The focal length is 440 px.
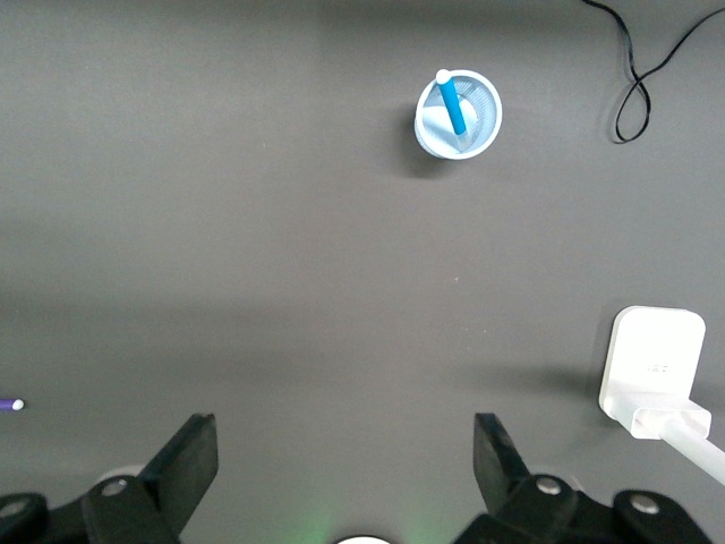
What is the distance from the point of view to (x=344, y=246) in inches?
23.35

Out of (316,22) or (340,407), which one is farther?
(340,407)

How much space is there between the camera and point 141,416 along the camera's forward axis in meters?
0.650

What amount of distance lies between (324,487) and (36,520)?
0.638m

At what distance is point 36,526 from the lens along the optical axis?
9.6 centimetres

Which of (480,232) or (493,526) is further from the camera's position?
(480,232)

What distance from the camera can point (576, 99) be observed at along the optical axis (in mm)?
551

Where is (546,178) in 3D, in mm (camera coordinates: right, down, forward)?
(237, -125, 572)

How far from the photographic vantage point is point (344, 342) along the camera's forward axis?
2.041ft

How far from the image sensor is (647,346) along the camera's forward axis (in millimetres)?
603

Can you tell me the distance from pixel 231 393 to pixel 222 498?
17.9cm

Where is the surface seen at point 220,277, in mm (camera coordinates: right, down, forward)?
(-200, 5, 604)

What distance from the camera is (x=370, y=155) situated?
1.863 ft

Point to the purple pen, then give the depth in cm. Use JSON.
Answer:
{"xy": [13, 404], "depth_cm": 64.0}

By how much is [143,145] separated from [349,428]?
0.486 m

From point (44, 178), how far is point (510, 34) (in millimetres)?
630

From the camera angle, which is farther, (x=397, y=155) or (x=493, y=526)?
(x=397, y=155)

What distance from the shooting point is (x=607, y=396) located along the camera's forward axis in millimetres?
619
